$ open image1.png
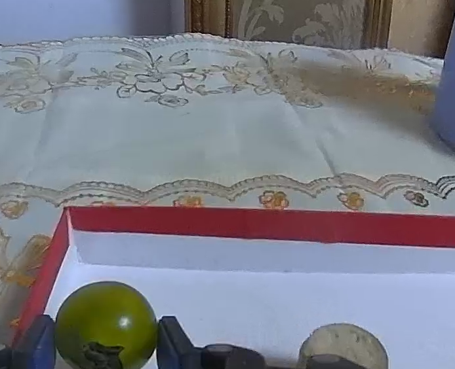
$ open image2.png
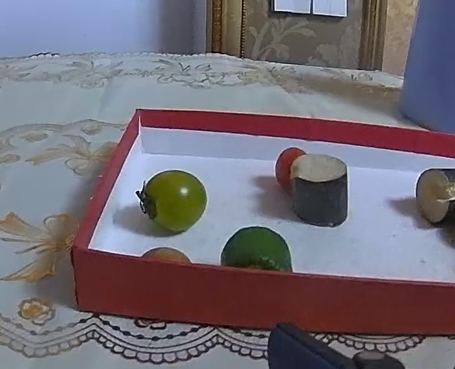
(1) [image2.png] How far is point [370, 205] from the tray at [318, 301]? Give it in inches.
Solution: ~5.3 inches
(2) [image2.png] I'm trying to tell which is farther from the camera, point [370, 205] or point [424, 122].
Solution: point [424, 122]
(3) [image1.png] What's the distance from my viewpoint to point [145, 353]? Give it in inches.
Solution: ~5.3 inches
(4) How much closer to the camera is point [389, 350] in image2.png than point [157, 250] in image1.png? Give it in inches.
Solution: 1.4 inches
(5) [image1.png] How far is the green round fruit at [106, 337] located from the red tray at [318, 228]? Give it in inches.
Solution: ~5.2 inches
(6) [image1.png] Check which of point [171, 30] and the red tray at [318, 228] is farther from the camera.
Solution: point [171, 30]
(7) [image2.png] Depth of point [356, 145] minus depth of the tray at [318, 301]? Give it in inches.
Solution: ~6.6 inches
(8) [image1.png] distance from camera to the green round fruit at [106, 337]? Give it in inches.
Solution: ~5.0 inches
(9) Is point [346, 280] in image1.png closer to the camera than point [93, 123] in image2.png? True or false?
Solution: true
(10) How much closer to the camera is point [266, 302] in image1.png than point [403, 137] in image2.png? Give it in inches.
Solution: 5.5 inches
